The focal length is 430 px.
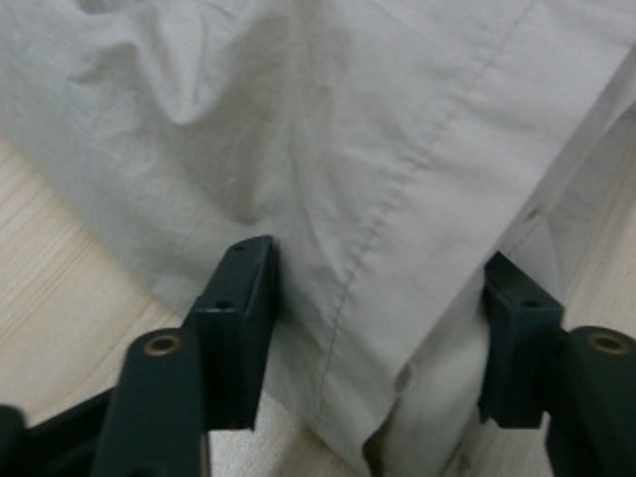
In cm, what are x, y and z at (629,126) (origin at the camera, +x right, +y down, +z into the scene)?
(9.6, -3.5, 13.1)

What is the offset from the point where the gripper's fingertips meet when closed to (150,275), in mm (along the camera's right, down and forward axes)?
(-54, 2, -1)

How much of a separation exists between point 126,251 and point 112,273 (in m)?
0.01

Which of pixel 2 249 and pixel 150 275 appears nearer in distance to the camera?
pixel 150 275

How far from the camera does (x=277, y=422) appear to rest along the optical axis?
0.10m

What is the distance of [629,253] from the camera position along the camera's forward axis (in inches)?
4.48

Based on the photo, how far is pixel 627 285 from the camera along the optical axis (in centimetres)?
11.0

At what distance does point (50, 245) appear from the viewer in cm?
13.8

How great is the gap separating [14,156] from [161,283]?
0.10 m

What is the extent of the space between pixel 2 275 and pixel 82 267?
1.04 inches

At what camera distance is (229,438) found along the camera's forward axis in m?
0.11

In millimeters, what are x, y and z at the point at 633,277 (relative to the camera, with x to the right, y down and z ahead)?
(82, 10, 111)

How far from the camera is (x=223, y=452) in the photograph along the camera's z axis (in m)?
0.10

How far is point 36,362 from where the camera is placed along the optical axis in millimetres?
120

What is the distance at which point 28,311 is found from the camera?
5.04 inches

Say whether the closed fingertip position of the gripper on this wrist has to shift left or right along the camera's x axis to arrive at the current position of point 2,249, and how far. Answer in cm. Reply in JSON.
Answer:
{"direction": "left", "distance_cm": 11.2}

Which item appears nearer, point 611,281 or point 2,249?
point 611,281

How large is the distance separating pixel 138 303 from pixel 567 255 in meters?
0.12

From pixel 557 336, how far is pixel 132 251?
10.1cm

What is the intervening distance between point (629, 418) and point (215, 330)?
0.191ft

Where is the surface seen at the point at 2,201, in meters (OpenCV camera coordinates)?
(-0.109, -0.013, 0.149)

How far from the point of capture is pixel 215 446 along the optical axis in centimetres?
10.6

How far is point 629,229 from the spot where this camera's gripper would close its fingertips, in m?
0.08
